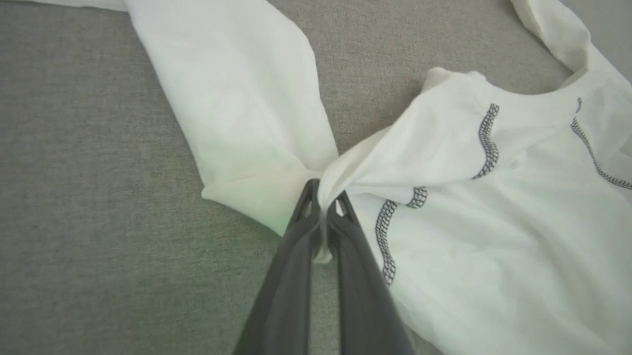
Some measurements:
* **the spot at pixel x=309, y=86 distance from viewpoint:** 14.2 cm.
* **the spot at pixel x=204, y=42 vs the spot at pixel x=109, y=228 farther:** The spot at pixel x=204, y=42.
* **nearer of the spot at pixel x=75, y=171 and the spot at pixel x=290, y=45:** The spot at pixel x=75, y=171.
